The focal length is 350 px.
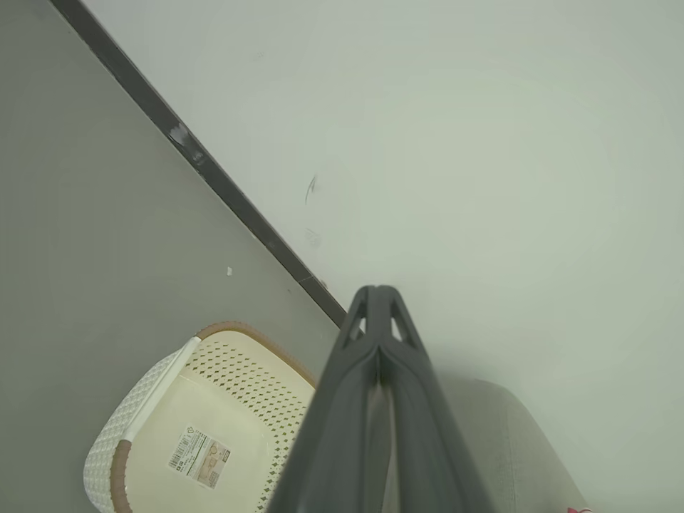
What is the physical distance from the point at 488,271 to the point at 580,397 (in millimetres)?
420

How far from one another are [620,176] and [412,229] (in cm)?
32.5

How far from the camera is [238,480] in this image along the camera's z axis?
514 mm

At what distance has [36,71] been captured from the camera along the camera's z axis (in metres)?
0.50

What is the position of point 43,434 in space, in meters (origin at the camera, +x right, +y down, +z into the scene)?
(-0.308, 0.184, 0.381)

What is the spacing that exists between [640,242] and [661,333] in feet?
0.73

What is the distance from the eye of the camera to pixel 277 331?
2.208 ft

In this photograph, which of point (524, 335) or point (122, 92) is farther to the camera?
point (524, 335)

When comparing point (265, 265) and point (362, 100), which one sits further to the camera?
point (265, 265)

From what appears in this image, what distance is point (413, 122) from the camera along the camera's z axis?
50.2cm

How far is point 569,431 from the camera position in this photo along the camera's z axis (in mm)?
813

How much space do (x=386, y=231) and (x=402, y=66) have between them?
0.27m

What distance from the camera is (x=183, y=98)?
59.0 centimetres

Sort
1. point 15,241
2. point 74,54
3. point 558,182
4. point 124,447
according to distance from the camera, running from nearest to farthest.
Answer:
point 124,447 → point 15,241 → point 558,182 → point 74,54

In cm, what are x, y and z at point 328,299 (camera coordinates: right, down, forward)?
(-2.8, 9.5, 77.6)

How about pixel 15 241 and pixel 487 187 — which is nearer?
pixel 15 241

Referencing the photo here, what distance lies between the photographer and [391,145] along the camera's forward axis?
0.53 meters

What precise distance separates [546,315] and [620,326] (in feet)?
0.45

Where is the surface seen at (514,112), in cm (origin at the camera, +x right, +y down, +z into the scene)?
(23.7, -19.9, 44.9)

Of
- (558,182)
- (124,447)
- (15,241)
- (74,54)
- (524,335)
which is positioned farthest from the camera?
(524,335)

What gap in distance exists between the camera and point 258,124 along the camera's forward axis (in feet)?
1.90

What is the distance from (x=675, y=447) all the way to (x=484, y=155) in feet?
2.95

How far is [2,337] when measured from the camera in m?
0.38
